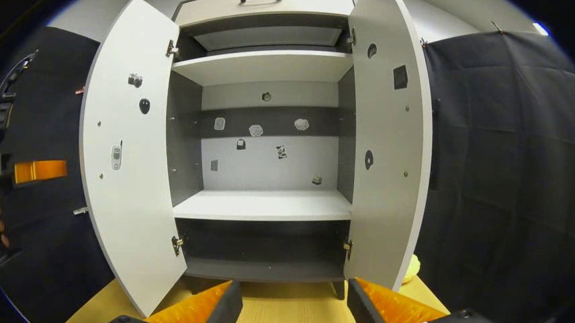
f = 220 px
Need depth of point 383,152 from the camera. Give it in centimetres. 31.6 cm
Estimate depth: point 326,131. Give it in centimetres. 67.7 cm
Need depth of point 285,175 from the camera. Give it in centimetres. 69.0 cm
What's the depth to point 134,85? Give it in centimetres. 32.1 cm
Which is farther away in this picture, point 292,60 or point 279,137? Point 279,137
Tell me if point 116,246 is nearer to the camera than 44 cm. Yep
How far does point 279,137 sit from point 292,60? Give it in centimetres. 28.0 cm
